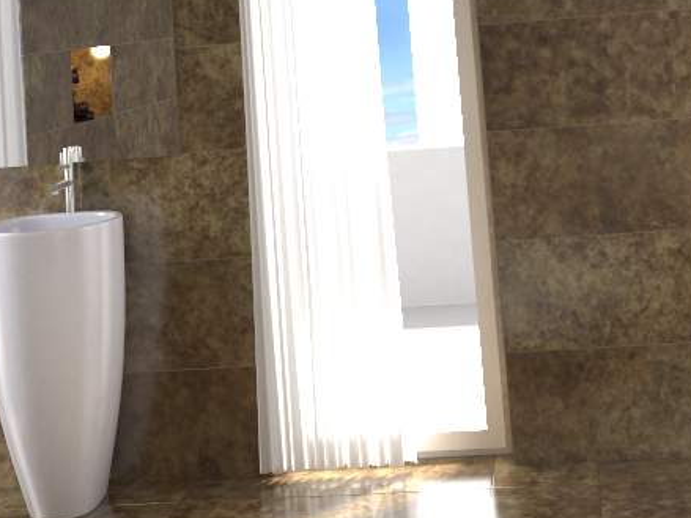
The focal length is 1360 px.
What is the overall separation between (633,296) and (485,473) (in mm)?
735

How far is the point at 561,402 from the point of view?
475 cm

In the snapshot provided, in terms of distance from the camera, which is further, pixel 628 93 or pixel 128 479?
pixel 128 479

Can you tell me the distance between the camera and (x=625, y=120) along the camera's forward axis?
14.9ft

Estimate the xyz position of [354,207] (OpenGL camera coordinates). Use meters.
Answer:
(0.03, 0.17, -4.71)

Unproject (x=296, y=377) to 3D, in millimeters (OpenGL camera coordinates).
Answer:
(-157, -365, -4812)

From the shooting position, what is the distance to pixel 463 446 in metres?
4.93

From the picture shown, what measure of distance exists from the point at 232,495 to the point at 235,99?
1.25 meters

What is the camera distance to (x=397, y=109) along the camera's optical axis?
20778mm

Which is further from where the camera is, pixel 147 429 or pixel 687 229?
pixel 147 429

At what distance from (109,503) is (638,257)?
6.17ft

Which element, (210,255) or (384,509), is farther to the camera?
(210,255)

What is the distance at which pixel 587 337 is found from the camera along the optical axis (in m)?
4.70

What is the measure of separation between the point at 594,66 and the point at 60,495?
2.15 m

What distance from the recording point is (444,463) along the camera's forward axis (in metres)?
4.89

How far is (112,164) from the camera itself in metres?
4.84

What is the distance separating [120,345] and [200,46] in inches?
39.0

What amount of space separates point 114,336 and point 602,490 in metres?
1.59

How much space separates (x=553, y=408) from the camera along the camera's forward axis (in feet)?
15.6

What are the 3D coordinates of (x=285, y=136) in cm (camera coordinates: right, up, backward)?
(-20, 40, -469)

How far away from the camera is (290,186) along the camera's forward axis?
4709 millimetres
